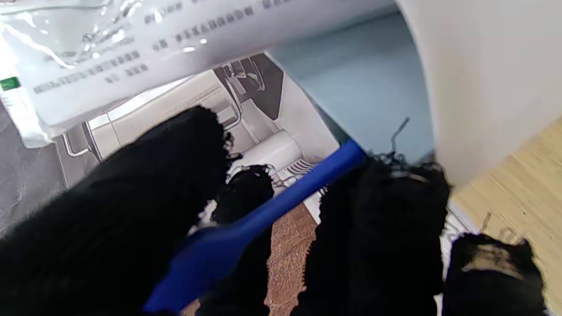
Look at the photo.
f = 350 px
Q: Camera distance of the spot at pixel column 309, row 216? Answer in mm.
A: 462 mm
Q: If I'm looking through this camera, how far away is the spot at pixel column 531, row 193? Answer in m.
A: 0.228 m
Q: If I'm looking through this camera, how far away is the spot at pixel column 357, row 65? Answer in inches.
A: 3.6 in
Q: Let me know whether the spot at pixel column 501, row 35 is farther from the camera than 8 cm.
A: No
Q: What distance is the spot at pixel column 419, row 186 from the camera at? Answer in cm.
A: 7.1 cm
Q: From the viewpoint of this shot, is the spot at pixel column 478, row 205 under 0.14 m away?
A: No
